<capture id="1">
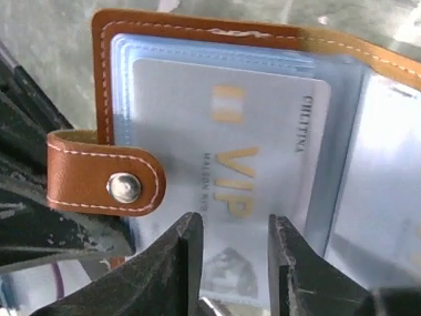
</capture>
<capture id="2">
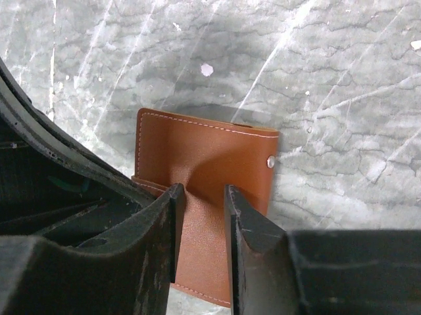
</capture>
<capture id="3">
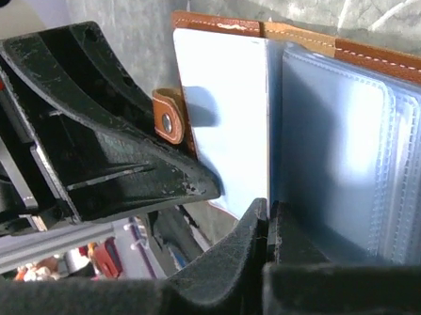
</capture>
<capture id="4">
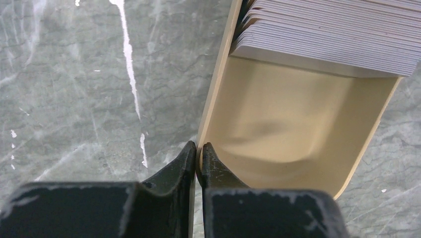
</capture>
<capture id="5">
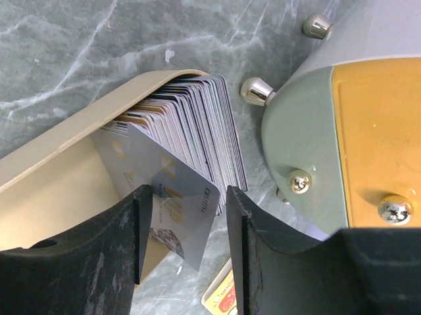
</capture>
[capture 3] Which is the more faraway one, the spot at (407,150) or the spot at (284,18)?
The spot at (284,18)
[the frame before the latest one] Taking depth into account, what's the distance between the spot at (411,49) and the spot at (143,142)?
Around 0.183 meters
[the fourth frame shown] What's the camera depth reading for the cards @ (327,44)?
Around 0.114 meters
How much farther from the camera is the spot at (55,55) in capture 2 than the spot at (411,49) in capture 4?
0.081 meters
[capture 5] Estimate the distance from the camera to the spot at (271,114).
Around 0.242 meters
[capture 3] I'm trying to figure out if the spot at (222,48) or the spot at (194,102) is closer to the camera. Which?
The spot at (222,48)
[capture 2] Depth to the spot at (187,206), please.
Around 0.161 meters
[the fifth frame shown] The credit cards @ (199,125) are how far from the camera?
Around 0.160 meters
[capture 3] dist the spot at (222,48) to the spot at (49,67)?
Around 0.100 meters
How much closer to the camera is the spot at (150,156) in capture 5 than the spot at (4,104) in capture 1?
0.036 meters
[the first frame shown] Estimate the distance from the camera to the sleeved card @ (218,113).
Around 0.136 meters
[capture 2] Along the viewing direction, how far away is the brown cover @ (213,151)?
Around 0.149 meters
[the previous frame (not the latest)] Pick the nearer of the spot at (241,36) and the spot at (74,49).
The spot at (241,36)
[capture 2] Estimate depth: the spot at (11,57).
Around 0.214 meters
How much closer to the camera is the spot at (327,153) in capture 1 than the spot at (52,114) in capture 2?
0.074 meters
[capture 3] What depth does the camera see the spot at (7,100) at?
Around 0.226 meters
